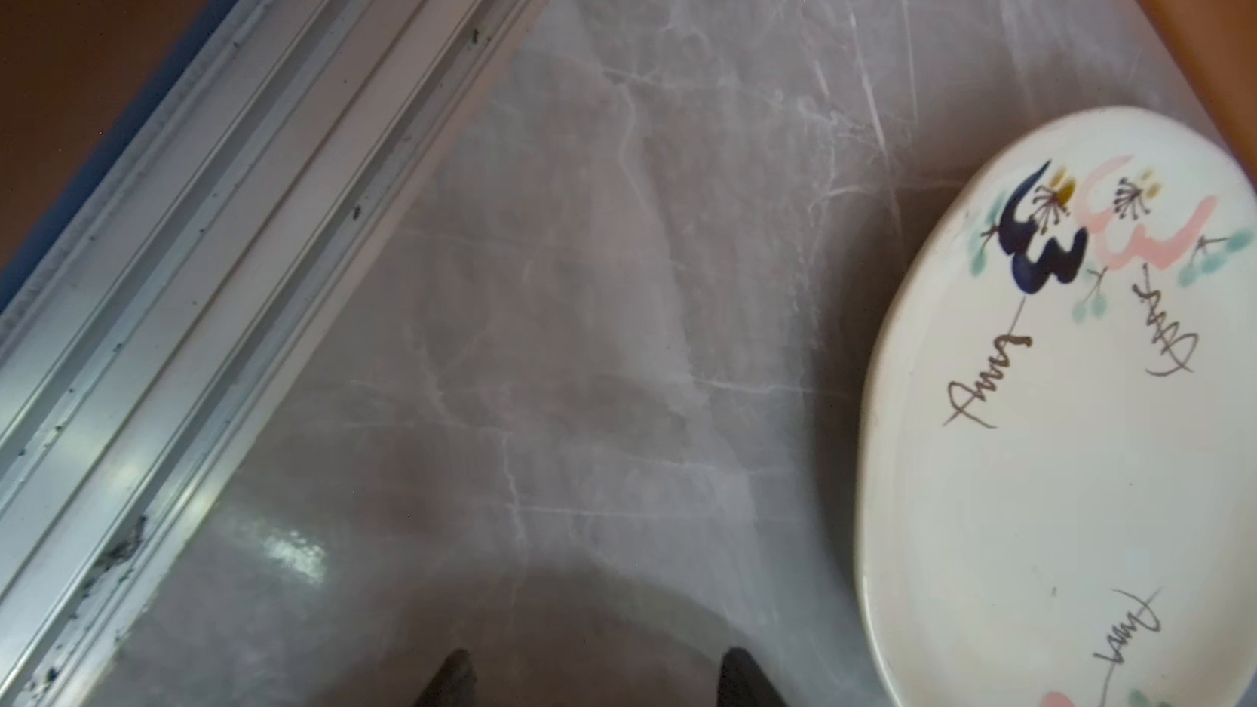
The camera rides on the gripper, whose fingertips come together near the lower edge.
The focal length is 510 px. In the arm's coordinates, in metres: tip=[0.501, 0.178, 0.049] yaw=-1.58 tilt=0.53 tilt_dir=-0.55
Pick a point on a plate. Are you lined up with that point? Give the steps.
Plate: at (1083, 428)
Where the gripper would land: (557, 609)
Error right in the picture: about 0.179 m
Error up in the picture: about 0.038 m
Picture right, in the arm's axes = (cos(yaw), sin(yaw)) = (cos(-1.58), sin(-1.58)) = (-0.009, -1.000)
Picture up, in the arm's axes = (-sin(yaw), cos(yaw)) = (1.000, -0.009)
Move = error right * picture right + error up * picture up = 0.179 * (-0.009, -1.000) + 0.038 * (1.000, -0.009) = (0.036, -0.179) m
Goal = tip + move = (0.501, 0.178) + (0.036, -0.179) = (0.537, -0.001) m
Length of the move = sqrt(0.036^2 + (-0.179)^2) = 0.183 m
Lined up (within 0.02 m)? 0.183 >= 0.02, so no
